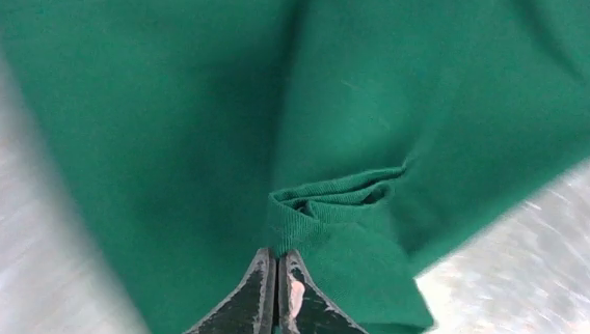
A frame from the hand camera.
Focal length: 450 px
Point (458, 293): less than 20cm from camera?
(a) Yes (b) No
(b) No
